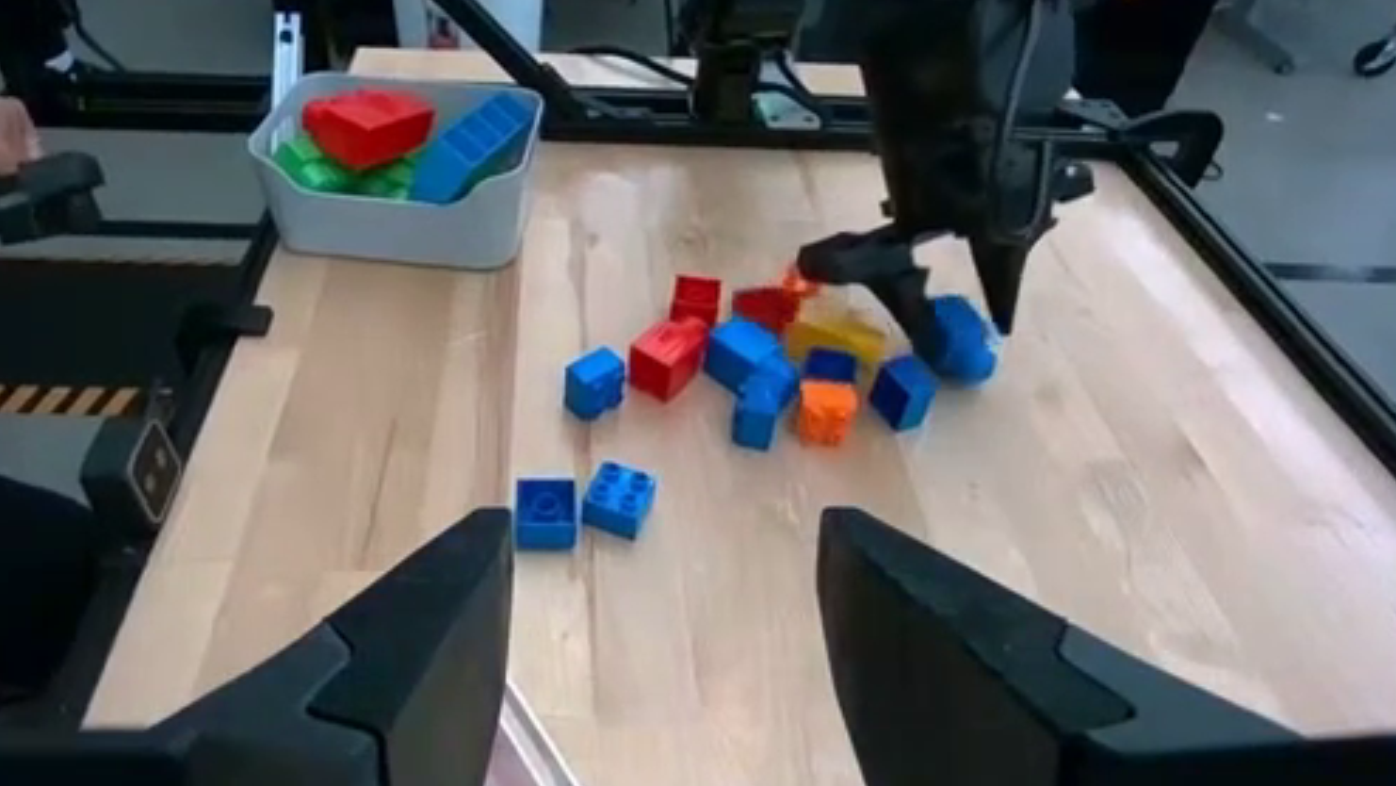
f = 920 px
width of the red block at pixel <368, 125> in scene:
9 cm
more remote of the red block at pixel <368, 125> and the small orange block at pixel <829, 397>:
the red block
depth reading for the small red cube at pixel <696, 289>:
62 cm
